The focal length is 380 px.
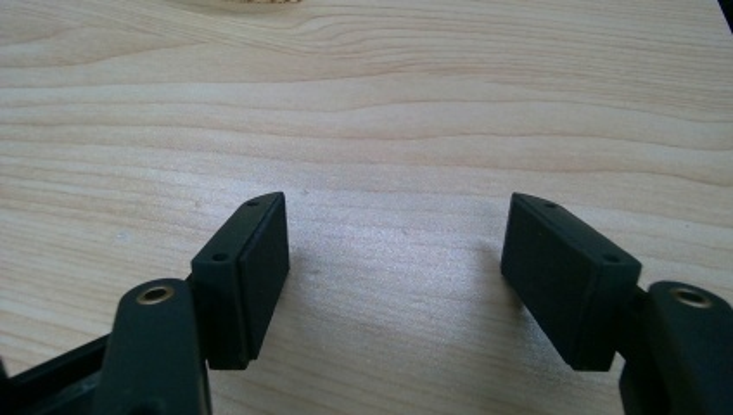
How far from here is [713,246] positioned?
4.46 inches

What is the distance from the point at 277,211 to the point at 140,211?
58 millimetres

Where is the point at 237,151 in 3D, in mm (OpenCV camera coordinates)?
(-43, -19, 127)

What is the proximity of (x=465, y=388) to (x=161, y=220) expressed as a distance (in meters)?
0.099

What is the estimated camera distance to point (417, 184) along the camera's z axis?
0.122 meters

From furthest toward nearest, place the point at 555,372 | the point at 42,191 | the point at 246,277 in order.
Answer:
1. the point at 42,191
2. the point at 555,372
3. the point at 246,277

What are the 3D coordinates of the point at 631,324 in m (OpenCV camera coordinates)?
(0.045, 0.020, 0.063)

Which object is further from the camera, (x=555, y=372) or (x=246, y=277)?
(x=555, y=372)

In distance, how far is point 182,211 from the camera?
116 mm

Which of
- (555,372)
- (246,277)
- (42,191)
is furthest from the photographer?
(42,191)

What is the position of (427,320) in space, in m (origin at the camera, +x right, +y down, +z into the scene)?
(0.017, 0.031, 0.102)

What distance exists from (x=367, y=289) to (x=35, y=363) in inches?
3.41

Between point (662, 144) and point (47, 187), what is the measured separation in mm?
208

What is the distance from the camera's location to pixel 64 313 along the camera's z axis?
0.101 m

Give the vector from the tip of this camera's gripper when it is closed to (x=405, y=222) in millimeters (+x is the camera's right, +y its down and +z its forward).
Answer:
(3, -2, 3)

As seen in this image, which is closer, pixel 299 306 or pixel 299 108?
pixel 299 306

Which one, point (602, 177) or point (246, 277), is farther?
point (602, 177)

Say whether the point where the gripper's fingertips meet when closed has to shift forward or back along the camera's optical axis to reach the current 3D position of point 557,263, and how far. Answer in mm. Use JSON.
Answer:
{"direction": "back", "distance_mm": 39}

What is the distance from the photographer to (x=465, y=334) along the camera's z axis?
10.0 centimetres

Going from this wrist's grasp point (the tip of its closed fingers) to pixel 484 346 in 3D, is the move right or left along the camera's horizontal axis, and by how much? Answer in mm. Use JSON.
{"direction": "right", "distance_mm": 23}

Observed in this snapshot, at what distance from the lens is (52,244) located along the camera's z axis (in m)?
0.111

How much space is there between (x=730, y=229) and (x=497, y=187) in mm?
72

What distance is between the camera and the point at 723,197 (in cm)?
12.1

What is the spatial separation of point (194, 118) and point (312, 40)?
2.26 inches

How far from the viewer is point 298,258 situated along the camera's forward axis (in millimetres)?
110

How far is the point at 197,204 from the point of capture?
0.117 metres

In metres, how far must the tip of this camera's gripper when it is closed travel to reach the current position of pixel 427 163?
0.028
